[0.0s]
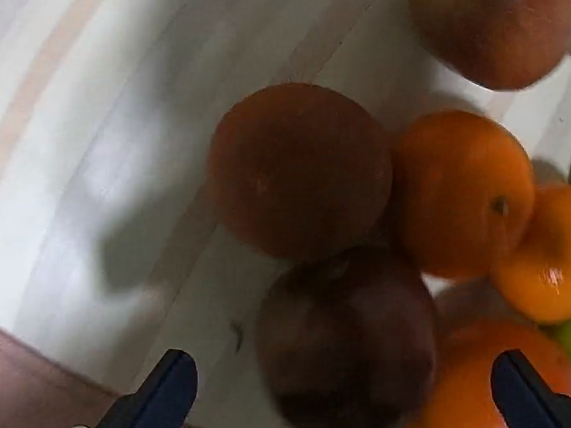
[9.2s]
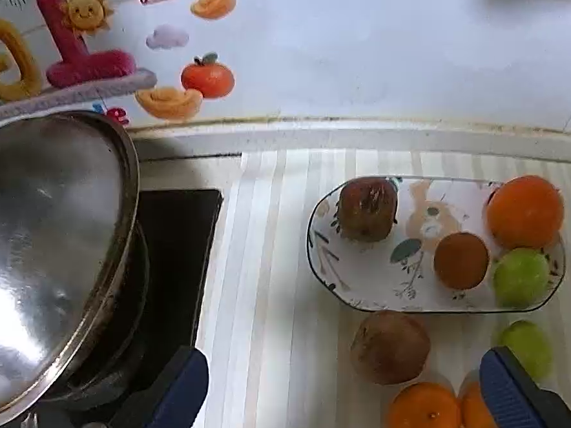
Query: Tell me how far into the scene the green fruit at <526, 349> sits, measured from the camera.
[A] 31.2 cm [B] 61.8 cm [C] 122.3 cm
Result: A
